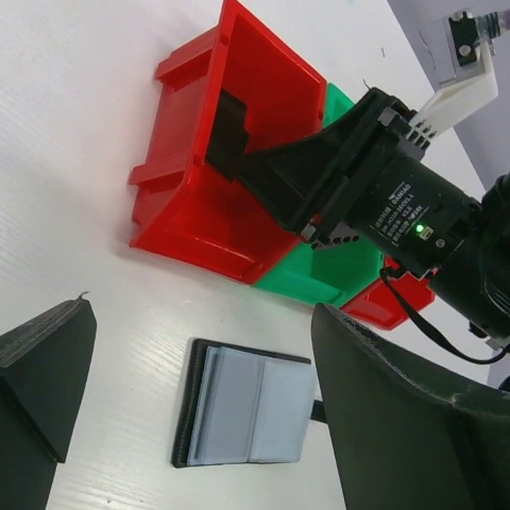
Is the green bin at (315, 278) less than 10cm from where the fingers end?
No
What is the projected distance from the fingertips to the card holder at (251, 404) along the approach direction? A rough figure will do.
Roughly 8cm ahead of the tips.
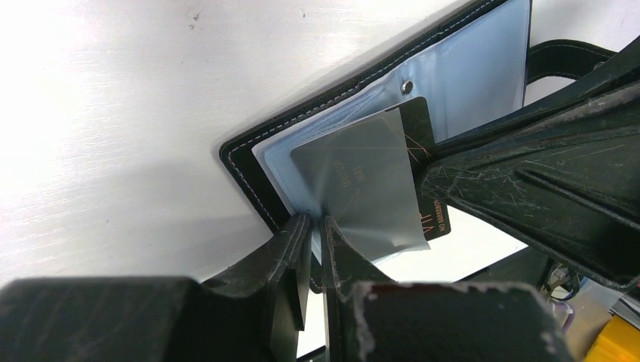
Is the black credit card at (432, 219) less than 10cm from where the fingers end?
Yes
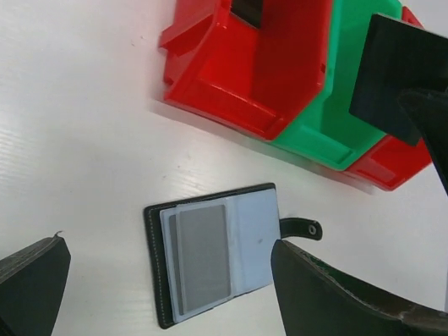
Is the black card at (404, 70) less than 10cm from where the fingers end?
No
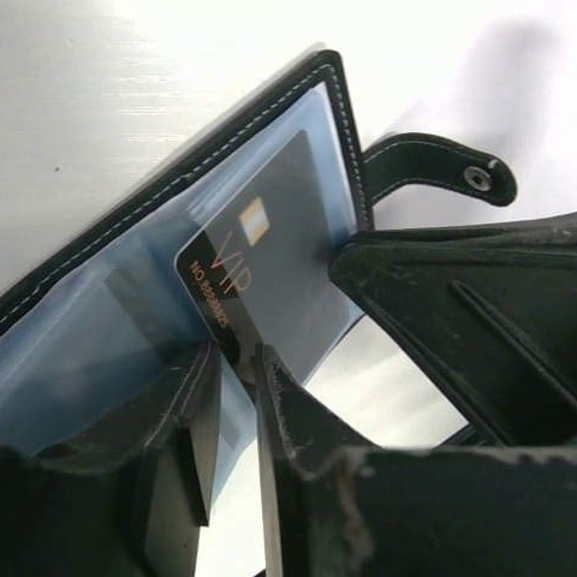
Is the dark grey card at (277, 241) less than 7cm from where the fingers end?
Yes
